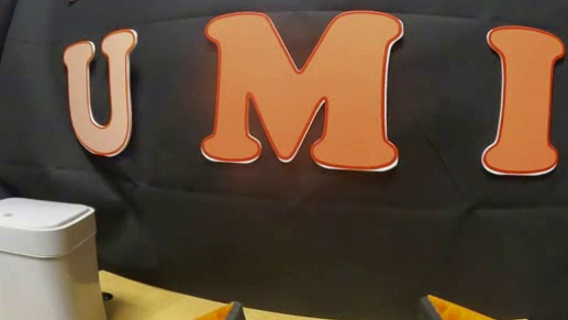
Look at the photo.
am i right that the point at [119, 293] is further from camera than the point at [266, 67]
Yes
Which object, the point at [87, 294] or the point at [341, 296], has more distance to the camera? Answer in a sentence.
That would be the point at [341, 296].
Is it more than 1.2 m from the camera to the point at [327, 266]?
No
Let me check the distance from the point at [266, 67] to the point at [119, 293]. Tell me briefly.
Looks like 0.680 m.
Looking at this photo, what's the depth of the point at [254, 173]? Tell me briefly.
Looks like 0.653 m.
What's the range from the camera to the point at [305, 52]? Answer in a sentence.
The point at [305, 52] sits about 0.586 m away.
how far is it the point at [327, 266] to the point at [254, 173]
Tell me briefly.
roughly 0.251 m
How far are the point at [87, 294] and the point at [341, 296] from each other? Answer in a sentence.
It comes to 0.487 m.
